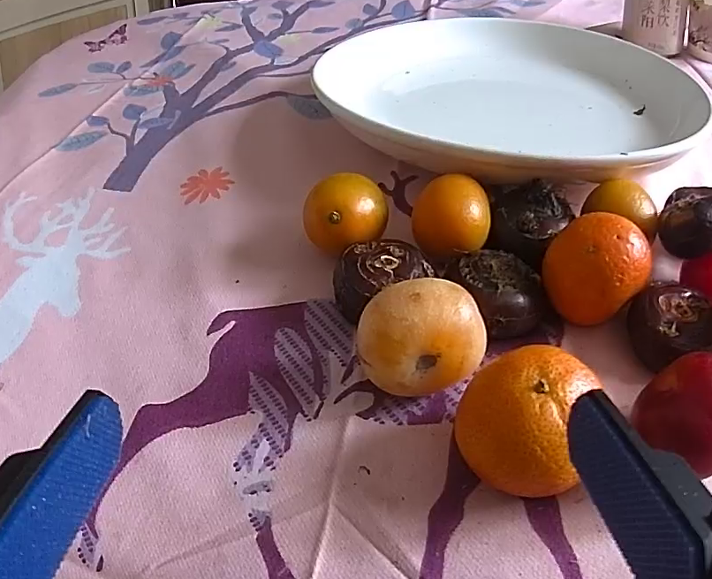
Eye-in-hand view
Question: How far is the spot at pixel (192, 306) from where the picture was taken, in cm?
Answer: 23.1 cm or so.

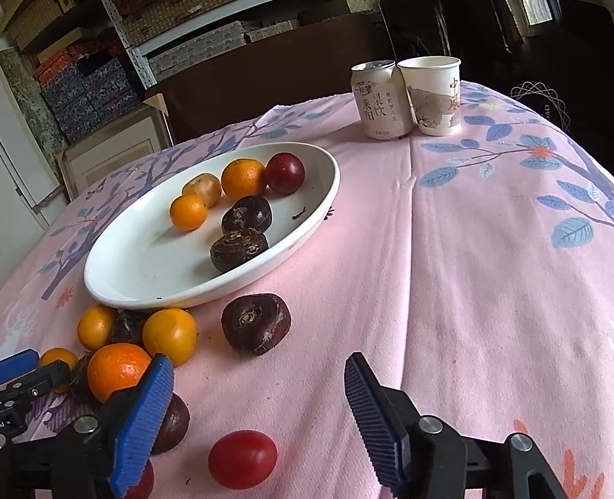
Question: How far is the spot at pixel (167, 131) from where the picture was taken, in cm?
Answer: 113.7 cm or so.

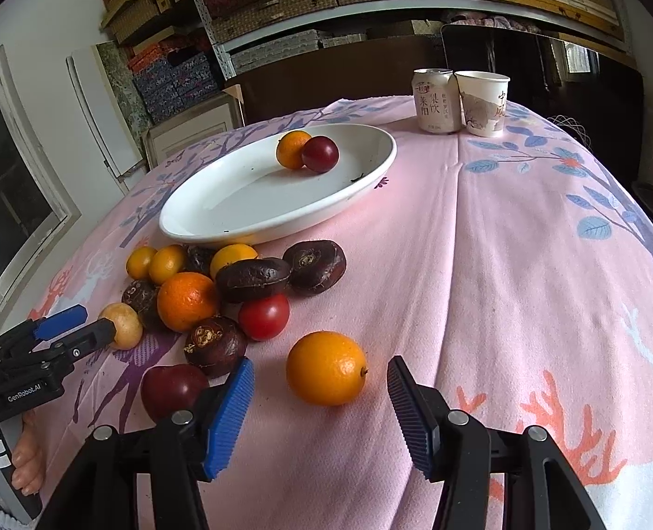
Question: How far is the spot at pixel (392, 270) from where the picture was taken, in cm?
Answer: 18.4 cm or so.

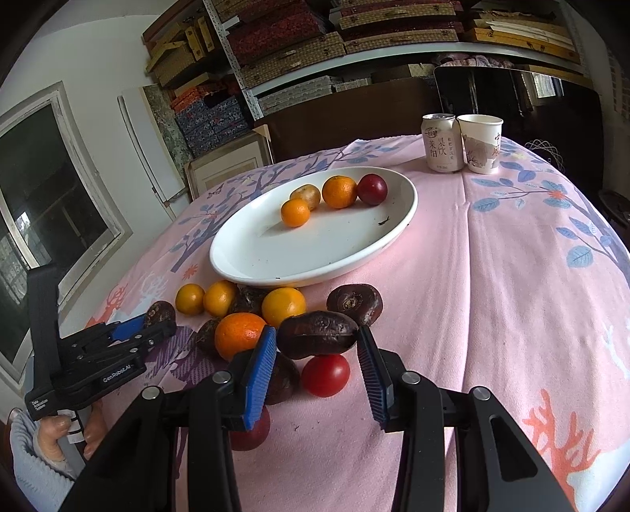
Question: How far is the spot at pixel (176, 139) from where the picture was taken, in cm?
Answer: 133.8 cm or so.

